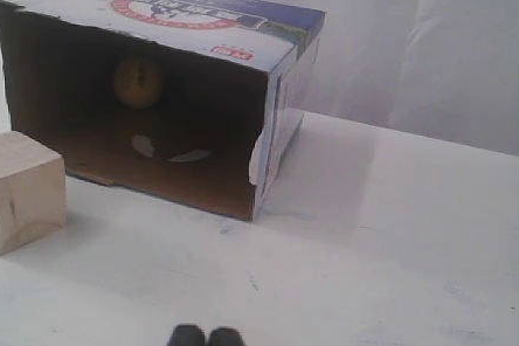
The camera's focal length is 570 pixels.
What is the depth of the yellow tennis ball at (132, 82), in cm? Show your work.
True size: about 5.4 cm
Edges: (113, 82), (163, 82)
Apparent size = 163 - 113 = 50 px
Depth = focal length * true size / apparent size = 570 * 5.4 / 50 = 61.6 cm
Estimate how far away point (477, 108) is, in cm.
72.1
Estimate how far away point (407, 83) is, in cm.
73.5
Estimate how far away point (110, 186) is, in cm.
51.8
